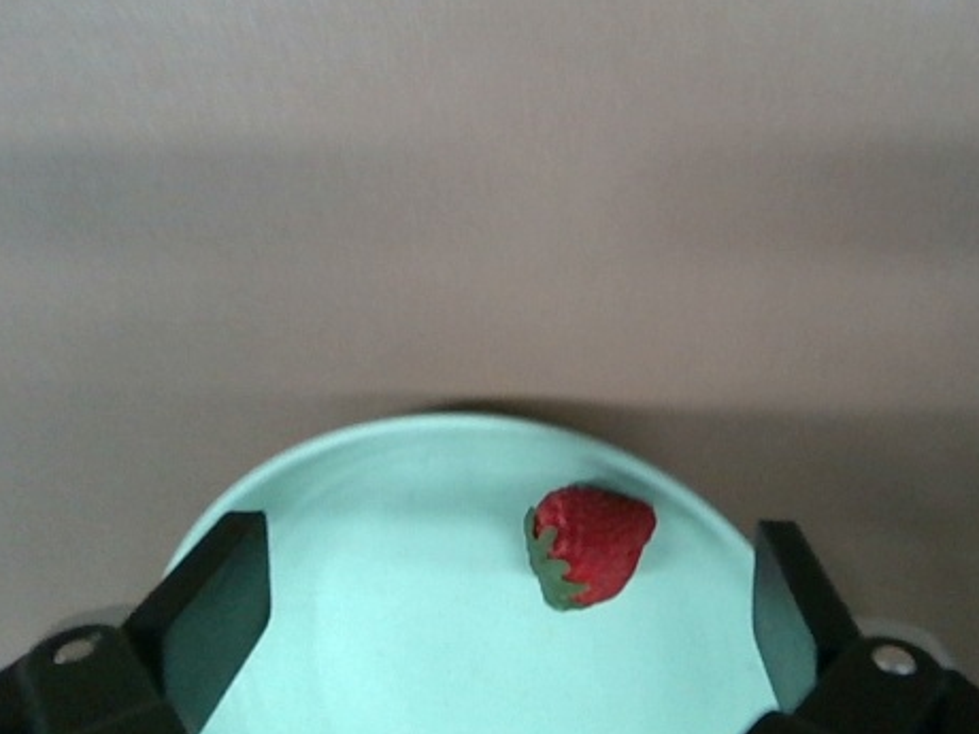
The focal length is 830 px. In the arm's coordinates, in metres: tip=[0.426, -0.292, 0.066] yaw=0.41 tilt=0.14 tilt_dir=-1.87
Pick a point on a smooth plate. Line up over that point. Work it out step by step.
Smooth plate: pixel (369, 630)
Going straight down, the gripper lands at: (546, 441)
Error right in the picture ≈ -0.059 m
Error up in the picture ≈ -0.070 m
Picture right, in the arm's axes = (cos(yaw), sin(yaw)) = (cos(0.41), sin(0.41)) = (0.917, 0.399)
Picture up, in the arm's axes = (-sin(yaw), cos(yaw)) = (-0.399, 0.917)
Move = error right * picture right + error up * picture up = -0.059 * (0.917, 0.399) + (-0.070) * (-0.399, 0.917) = (-0.026, -0.088) m
Goal = tip + move = (0.426, -0.292) + (-0.026, -0.088) = (0.400, -0.380) m
Distance to move = sqrt((-0.026)^2 + (-0.088)^2) = 0.092 m
Lined up to begin with (within 0.02 m)? 0.092 >= 0.02, so no
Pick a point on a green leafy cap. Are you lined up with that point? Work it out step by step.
Green leafy cap: pixel (552, 577)
Going straight down, the gripper lands at: (546, 441)
Error right in the picture ≈ 0.002 m
Error up in the picture ≈ -0.029 m
Picture right, in the arm's axes = (cos(yaw), sin(yaw)) = (cos(0.41), sin(0.41)) = (0.917, 0.399)
Picture up, in the arm's axes = (-sin(yaw), cos(yaw)) = (-0.399, 0.917)
Move = error right * picture right + error up * picture up = 0.002 * (0.917, 0.399) + (-0.029) * (-0.399, 0.917) = (0.013, -0.026) m
Goal = tip + move = (0.426, -0.292) + (0.013, -0.026) = (0.439, -0.318) m
Distance to move = sqrt(0.013^2 + (-0.026)^2) = 0.029 m
Lined up (within 0.02 m)? 0.029 >= 0.02, so no
